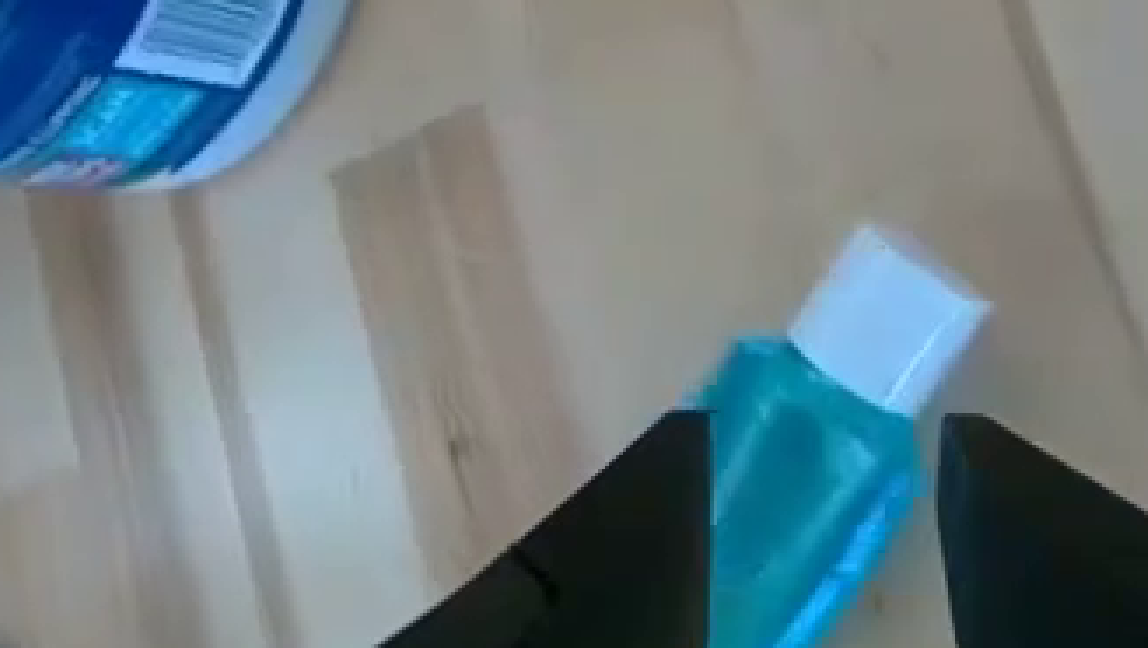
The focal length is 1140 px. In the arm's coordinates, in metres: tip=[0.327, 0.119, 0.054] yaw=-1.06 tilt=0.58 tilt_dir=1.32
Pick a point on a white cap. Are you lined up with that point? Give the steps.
White cap: pixel (894, 313)
Spot straight below the gripper: (978, 400)
Offset right in the image: about -0.006 m
Offset up in the image: about 0.014 m
Image right, in the arm's axes = (cos(yaw), sin(yaw)) = (cos(-1.06), sin(-1.06)) = (0.489, -0.872)
Image up, in the arm's axes = (-sin(yaw), cos(yaw)) = (0.872, 0.489)
Move = offset right * image right + offset up * image up = -0.006 * (0.489, -0.872) + 0.014 * (0.872, 0.489) = (0.009, 0.012) m
Goal = tip + move = (0.327, 0.119) + (0.009, 0.012) = (0.336, 0.131) m
Distance to move = sqrt(0.009^2 + 0.012^2) = 0.015 m
Lined up (within 0.02 m)? 0.015 < 0.02, so yes
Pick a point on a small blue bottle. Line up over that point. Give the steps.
Small blue bottle: pixel (813, 397)
Spot straight below the gripper: (978, 400)
Offset right in the image: about -0.016 m
Offset up in the image: about 0.002 m
Image right, in the arm's axes = (cos(yaw), sin(yaw)) = (cos(-1.06), sin(-1.06)) = (0.489, -0.872)
Image up, in the arm's axes = (-sin(yaw), cos(yaw)) = (0.872, 0.489)
Move = offset right * image right + offset up * image up = -0.016 * (0.489, -0.872) + 0.002 * (0.872, 0.489) = (-0.006, 0.015) m
Goal = tip + move = (0.327, 0.119) + (-0.006, 0.015) = (0.321, 0.134) m
Distance to move = sqrt((-0.006)^2 + 0.015^2) = 0.016 m
Lined up to begin with (within 0.02 m)? 0.016 < 0.02, so yes
